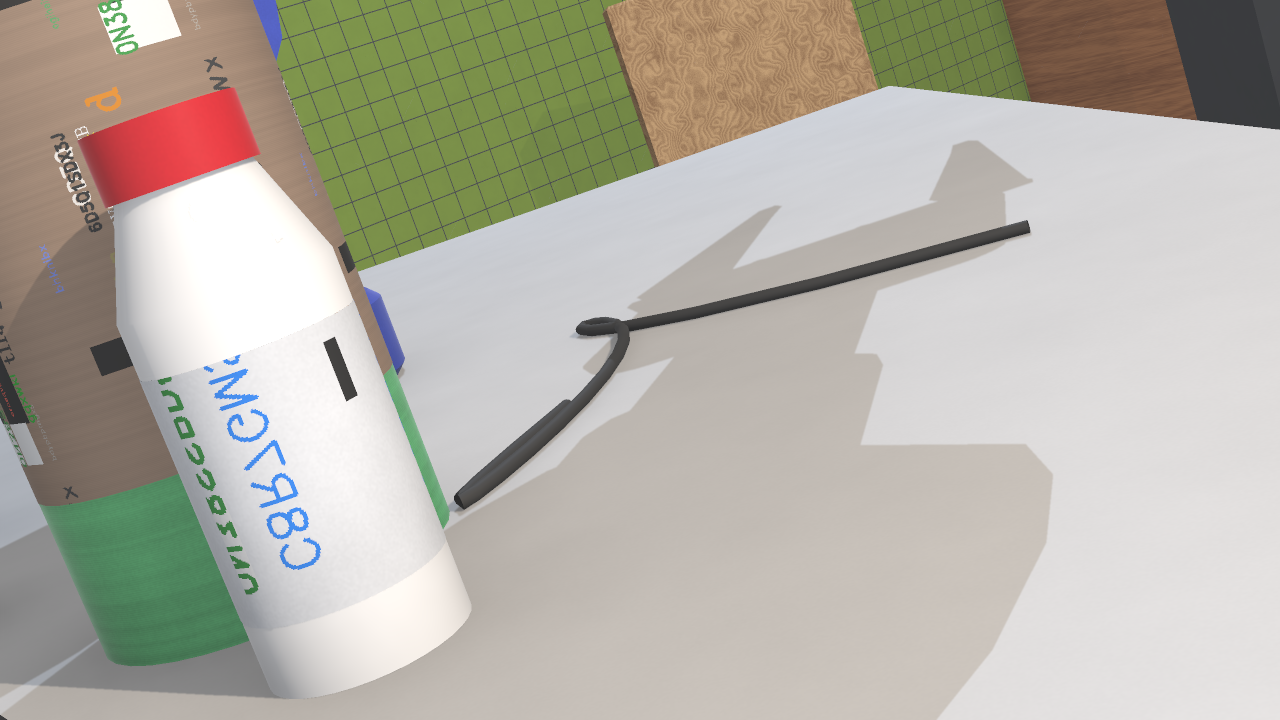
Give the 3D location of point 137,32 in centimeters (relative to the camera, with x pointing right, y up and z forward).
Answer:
(-10.4, 6.8, 32.3)

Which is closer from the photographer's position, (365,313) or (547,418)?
(365,313)

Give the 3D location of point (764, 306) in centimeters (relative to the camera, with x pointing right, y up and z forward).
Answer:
(4.0, 1.7, 50.0)

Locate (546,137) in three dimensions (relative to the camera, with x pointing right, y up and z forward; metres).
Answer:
(-0.202, 0.480, 3.378)

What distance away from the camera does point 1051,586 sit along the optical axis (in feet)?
0.759

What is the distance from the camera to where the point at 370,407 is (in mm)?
292

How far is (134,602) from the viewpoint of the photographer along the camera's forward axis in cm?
34.4

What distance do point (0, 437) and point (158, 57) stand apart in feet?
1.980

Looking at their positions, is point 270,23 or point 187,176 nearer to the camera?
point 187,176

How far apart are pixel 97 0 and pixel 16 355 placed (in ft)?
0.252

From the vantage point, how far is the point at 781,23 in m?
2.434

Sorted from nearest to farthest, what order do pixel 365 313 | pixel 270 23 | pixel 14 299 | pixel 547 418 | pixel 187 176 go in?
1. pixel 187 176
2. pixel 14 299
3. pixel 365 313
4. pixel 547 418
5. pixel 270 23

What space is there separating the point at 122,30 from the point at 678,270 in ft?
1.084

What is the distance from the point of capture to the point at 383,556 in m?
0.290

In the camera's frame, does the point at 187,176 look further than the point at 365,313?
No

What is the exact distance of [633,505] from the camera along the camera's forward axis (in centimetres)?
34.1

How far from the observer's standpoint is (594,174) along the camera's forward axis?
3.445 meters

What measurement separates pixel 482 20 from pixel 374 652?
10.216 feet

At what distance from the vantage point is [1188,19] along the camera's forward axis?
2766mm

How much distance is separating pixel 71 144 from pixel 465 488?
0.126m

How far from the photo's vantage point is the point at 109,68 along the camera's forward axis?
1.051 ft

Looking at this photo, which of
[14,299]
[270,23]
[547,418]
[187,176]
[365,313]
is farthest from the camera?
[270,23]

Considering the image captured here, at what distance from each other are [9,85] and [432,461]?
0.171 meters
